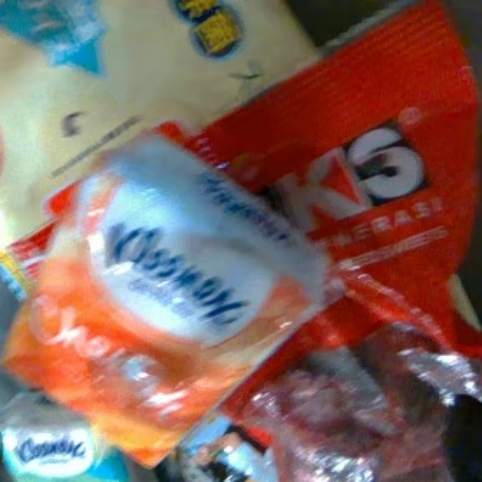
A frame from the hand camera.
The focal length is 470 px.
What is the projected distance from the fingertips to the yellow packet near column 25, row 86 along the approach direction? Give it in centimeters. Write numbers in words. five centimetres
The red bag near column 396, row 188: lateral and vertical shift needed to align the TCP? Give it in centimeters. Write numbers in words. right four centimetres; up four centimetres
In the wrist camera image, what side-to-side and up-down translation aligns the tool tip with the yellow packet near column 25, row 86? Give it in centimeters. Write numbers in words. left five centimetres; up six centimetres
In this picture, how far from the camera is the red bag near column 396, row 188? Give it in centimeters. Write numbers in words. eleven centimetres
